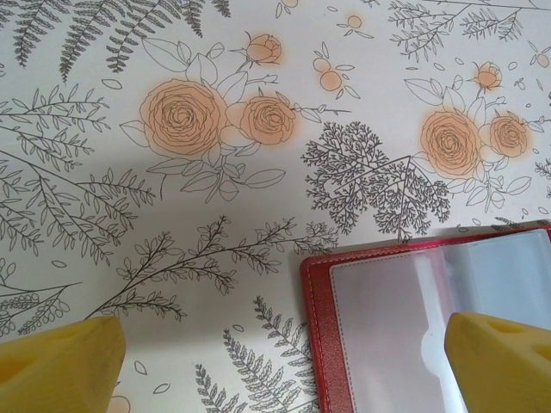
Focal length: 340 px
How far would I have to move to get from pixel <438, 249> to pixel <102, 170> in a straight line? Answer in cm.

16.7cm

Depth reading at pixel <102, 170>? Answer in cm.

14.9cm

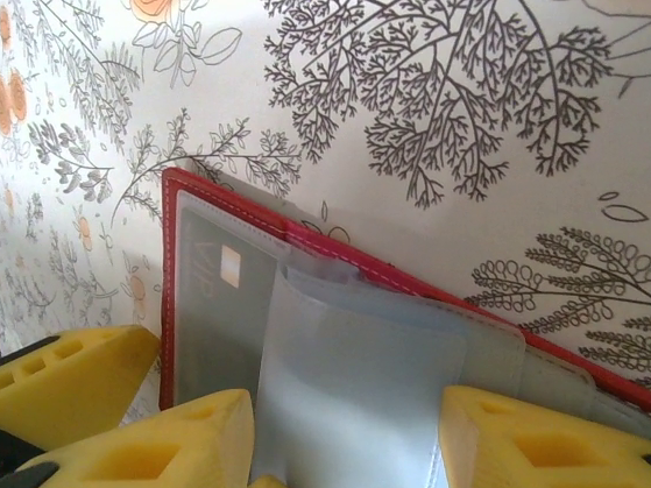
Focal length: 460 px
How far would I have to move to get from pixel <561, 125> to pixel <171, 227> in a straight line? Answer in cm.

12.5cm

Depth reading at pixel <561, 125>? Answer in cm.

7.3cm

